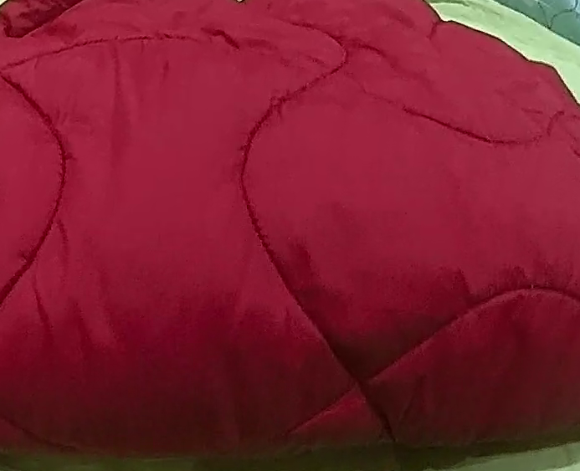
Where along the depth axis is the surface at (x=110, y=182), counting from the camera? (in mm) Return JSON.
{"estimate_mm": 158}
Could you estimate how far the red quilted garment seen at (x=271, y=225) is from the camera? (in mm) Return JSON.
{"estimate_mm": 164}
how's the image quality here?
a bit soft and grainy
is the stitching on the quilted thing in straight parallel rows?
no, it's in curvy, wavy lines
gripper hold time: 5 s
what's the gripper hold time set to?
The gripper hold time is 5 s.
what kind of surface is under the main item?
It's lying on a pale yellow-green surface that looks like fabric.
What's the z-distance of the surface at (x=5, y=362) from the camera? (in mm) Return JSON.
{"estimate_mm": 131}
